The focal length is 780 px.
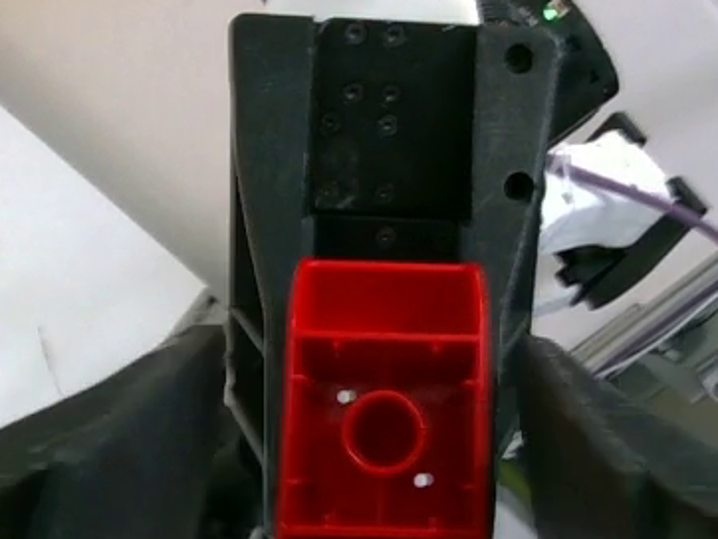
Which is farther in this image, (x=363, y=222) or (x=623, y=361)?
(x=623, y=361)

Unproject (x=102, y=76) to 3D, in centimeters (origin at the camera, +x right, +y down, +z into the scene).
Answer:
(-26.2, -19.8, 80.5)

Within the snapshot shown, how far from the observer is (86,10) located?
0.779m

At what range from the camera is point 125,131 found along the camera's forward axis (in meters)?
0.826

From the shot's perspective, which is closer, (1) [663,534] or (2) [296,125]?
(1) [663,534]

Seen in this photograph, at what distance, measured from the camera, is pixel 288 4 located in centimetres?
21.5

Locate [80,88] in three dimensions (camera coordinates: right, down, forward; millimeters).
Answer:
(-287, -188, 815)

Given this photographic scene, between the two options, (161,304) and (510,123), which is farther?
(161,304)

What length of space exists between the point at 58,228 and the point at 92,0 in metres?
0.235

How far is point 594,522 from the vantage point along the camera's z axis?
91 millimetres

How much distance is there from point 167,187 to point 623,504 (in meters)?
0.806

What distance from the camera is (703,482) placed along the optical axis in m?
0.076

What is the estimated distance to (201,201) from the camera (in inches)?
33.25

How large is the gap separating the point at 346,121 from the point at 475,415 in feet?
0.314

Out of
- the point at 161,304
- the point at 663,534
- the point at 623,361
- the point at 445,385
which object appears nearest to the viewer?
the point at 663,534

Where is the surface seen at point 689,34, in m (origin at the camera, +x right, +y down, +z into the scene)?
(0.299, -0.213, 0.686)

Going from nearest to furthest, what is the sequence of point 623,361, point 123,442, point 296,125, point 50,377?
1. point 123,442
2. point 296,125
3. point 50,377
4. point 623,361

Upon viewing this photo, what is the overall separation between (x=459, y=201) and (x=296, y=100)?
46mm

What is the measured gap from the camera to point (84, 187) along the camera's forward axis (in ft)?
2.589

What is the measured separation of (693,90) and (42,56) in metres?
0.644

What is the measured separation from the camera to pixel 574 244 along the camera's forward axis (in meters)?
0.466

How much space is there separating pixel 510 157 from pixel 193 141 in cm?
67.6

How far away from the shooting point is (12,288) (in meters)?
0.630
